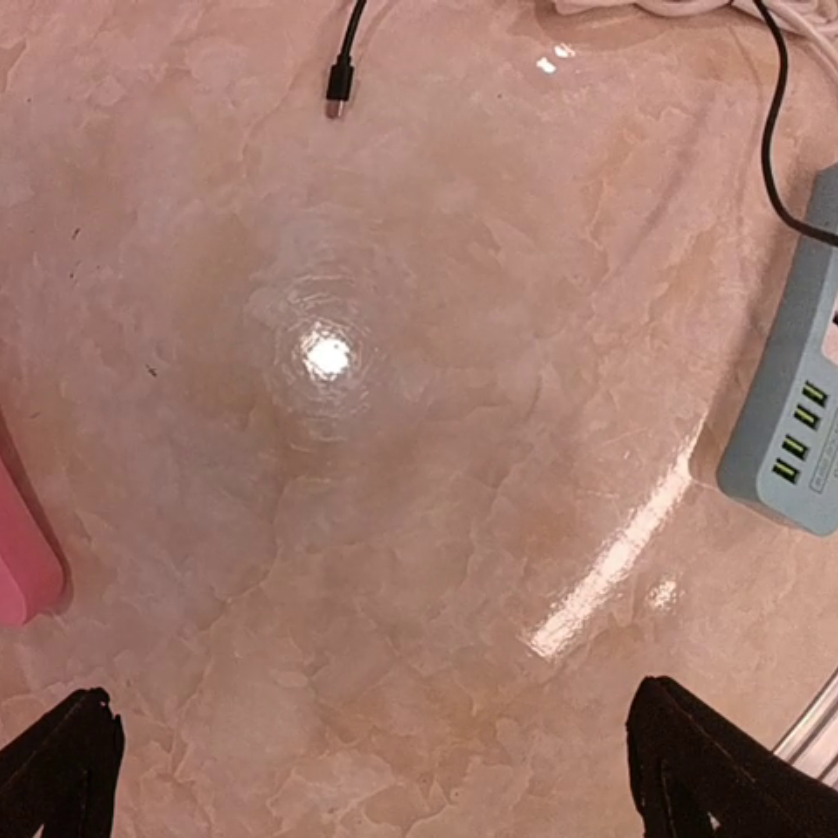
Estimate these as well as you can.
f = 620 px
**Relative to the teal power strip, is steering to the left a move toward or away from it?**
away from

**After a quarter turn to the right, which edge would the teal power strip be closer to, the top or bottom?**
bottom

